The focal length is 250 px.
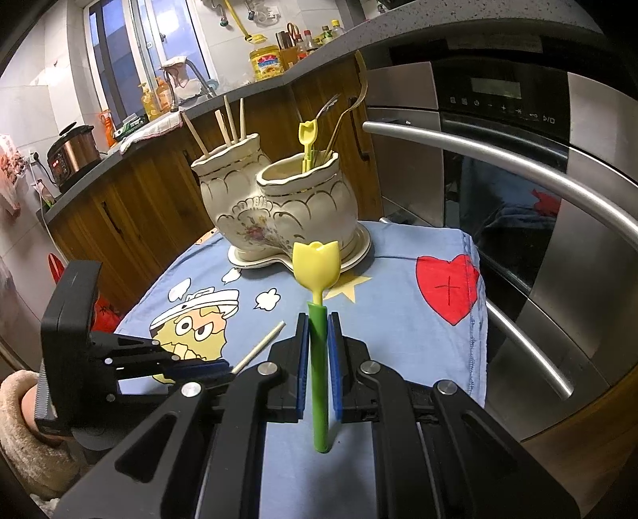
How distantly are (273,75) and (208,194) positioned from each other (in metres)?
1.128

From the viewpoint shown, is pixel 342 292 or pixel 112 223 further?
pixel 112 223

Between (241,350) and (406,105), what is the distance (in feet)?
1.357

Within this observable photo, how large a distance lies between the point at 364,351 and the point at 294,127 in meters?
0.924

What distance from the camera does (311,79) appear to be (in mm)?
568

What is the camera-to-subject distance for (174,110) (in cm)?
81.9

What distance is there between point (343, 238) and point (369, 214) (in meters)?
0.461

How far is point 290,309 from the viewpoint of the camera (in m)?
0.247

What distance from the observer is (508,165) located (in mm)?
171

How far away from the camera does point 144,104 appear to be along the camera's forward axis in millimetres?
912

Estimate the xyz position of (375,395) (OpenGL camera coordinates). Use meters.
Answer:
(0.019, -0.044, -0.071)

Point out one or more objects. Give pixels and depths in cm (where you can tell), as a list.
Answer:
- red heart (447, 288): 20.9 cm
- grey countertop (247, 89): 66.9 cm
- long curved handle (518, 168)
- green-handled yellow tulip-shaped plastic spoon (317, 315): 11.9 cm
- stainless steel oven (499, 132): 19.6 cm
- cooking oil bottle (266, 64): 90.9 cm

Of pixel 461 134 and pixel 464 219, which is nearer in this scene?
pixel 461 134

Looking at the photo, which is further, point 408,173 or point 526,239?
point 408,173

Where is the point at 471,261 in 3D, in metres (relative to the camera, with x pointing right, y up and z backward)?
(0.168, 0.001, -0.227)

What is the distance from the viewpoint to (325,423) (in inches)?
4.97

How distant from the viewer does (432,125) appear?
0.959ft

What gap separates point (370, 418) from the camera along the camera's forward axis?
2.60 inches
